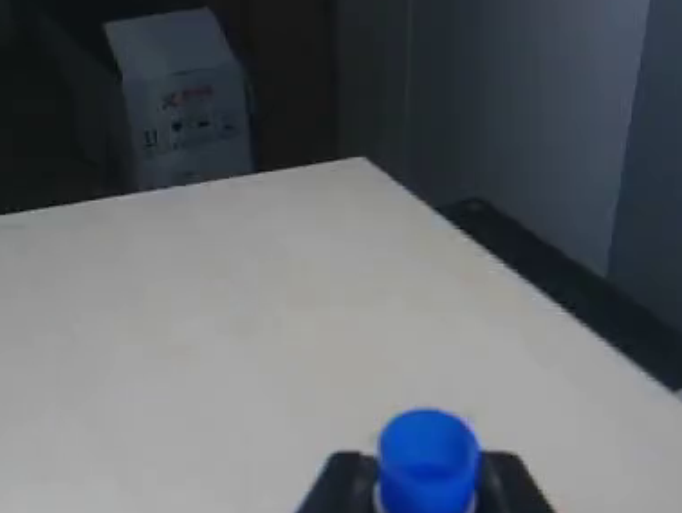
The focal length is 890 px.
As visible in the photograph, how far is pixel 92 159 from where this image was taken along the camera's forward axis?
5.933 feet

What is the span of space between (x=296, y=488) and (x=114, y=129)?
1243mm

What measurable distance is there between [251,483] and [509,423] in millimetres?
163

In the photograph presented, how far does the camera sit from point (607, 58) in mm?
1024

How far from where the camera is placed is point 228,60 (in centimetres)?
161.2

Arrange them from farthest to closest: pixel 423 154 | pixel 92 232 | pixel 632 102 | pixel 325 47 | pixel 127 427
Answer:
pixel 325 47 > pixel 423 154 > pixel 632 102 > pixel 92 232 > pixel 127 427

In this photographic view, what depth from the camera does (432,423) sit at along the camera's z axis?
11.1 centimetres

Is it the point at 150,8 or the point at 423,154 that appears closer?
the point at 423,154

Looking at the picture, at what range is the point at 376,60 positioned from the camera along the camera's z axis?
1624 mm

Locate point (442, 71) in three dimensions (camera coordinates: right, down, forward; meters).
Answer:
(0.161, -0.292, 1.404)

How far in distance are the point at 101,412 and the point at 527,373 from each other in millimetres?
275

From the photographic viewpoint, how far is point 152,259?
0.74 meters

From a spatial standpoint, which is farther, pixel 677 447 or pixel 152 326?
pixel 152 326

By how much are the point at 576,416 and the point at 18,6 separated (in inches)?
66.30

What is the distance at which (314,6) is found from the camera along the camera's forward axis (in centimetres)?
170.2

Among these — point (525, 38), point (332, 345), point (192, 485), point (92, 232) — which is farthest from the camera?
point (525, 38)

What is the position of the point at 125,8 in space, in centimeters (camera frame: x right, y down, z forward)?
(-41.1, -47.7, 178.7)

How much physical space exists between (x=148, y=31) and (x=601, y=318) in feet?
3.16

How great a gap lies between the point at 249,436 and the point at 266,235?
0.27 meters

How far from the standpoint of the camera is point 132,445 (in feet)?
1.75

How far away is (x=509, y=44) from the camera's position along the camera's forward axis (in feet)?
3.97

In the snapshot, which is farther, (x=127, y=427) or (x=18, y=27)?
(x=18, y=27)

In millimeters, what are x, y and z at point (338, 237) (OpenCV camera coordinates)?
(-2, -16, 775)
